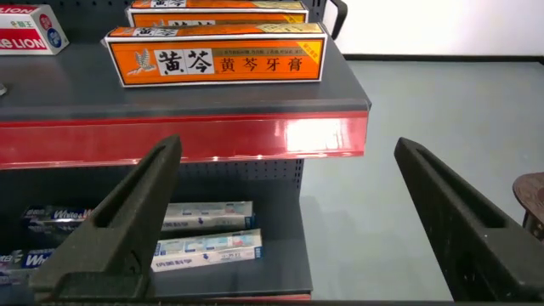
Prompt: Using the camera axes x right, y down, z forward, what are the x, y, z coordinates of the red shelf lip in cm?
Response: (-16.7, -0.9, 24.8)

